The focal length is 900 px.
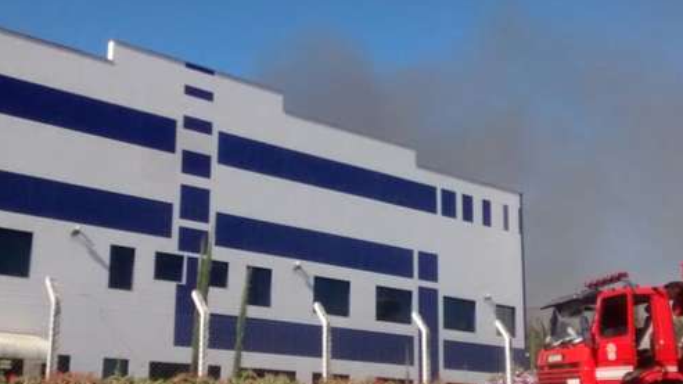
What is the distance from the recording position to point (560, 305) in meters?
16.7

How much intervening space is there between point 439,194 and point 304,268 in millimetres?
9032

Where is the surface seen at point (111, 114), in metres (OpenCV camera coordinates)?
(-7.37, -2.48, 29.05)

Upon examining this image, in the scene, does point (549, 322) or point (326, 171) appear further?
point (326, 171)

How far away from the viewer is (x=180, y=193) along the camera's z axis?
100 ft

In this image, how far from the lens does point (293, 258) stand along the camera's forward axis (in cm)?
3326

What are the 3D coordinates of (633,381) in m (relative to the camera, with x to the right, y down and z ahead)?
(4.81, 3.12, 14.80)

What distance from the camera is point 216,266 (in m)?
30.8

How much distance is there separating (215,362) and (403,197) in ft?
40.4

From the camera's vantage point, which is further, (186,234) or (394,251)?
(394,251)

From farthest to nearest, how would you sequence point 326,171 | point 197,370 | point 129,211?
1. point 326,171
2. point 129,211
3. point 197,370

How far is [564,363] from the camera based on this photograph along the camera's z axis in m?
15.8

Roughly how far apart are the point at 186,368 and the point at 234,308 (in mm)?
2814

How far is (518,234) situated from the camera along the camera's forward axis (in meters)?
42.9

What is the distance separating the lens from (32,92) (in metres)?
27.1

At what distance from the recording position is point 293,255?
33.3m

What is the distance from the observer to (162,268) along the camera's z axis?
29.7m

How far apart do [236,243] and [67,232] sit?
639 cm

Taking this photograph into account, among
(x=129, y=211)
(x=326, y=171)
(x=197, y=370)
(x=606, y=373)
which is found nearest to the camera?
(x=606, y=373)

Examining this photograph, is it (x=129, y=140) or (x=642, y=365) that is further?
(x=129, y=140)

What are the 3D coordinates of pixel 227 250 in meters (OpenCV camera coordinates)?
(-3.94, 2.02, 31.25)

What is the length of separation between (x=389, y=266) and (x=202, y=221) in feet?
30.0

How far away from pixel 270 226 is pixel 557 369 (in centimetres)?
1816
